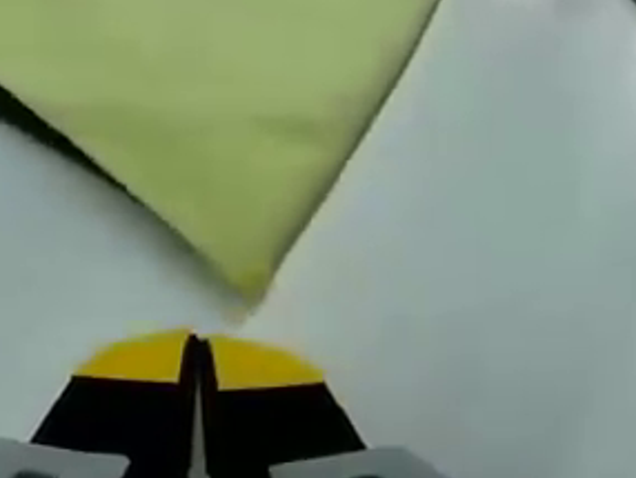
more distant of the dark template at (5, 103) / the yellow garment at (210, 36): The yellow garment
the point at (230, 12) z-depth: 197 mm
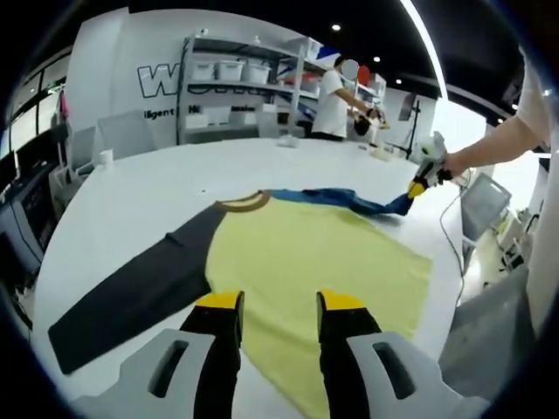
more distant of the brown collar at (244, 203) / the blue sleeve at (336, 197): The blue sleeve
the dark grey sleeve at (140, 292) z-depth: 177 mm
